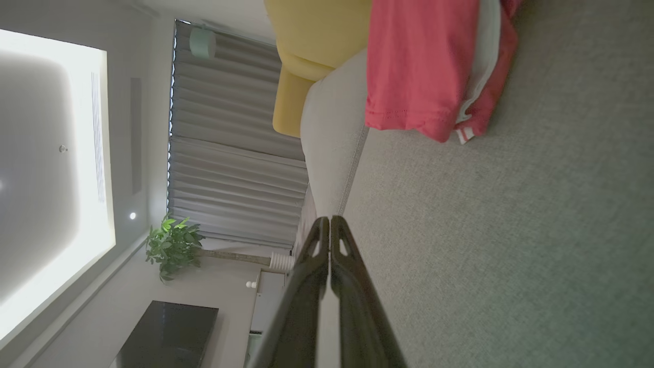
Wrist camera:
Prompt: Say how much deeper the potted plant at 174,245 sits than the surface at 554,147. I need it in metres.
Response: Estimated 2.98m.

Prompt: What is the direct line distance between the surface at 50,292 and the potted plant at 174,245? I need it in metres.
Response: I get 1.17m.

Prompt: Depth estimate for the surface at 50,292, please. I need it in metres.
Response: Estimated at 2.29m.

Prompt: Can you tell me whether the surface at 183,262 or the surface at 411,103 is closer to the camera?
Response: The closer one is the surface at 411,103.

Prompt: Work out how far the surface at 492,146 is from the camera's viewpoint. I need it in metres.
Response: Around 0.15m.

